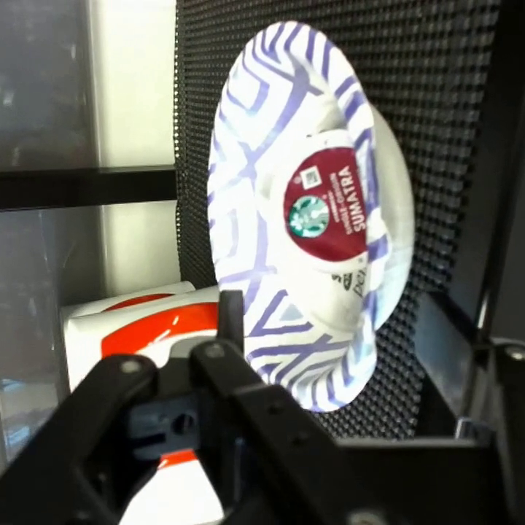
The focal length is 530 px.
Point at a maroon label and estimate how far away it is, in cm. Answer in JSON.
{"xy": [329, 235], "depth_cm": 18.2}
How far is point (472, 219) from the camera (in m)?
0.167
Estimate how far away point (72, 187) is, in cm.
41.9
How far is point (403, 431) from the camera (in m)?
0.209
